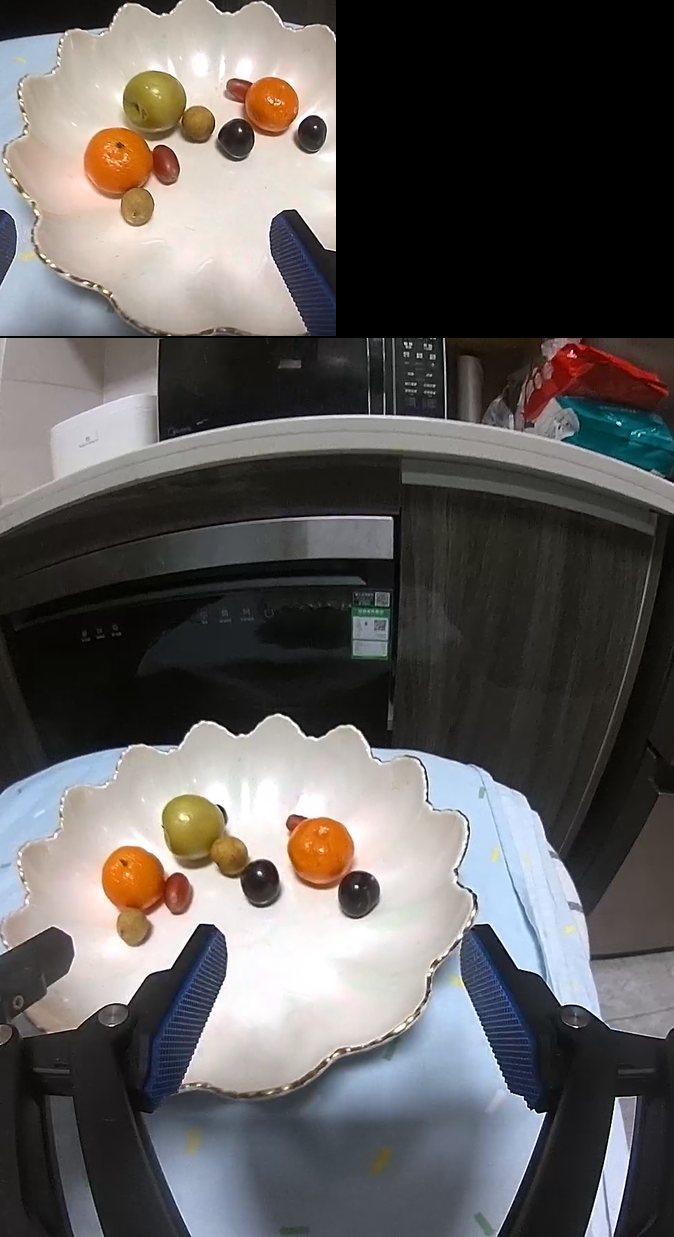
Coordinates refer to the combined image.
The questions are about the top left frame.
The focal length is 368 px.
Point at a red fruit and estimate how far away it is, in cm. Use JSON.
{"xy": [165, 163], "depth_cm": 25.1}
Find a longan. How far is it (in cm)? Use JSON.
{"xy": [136, 206], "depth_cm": 22.8}
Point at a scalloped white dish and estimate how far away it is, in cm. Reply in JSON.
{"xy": [205, 263], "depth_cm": 21.2}
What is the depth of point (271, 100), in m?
0.269
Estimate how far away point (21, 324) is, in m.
0.190
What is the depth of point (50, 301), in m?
0.203
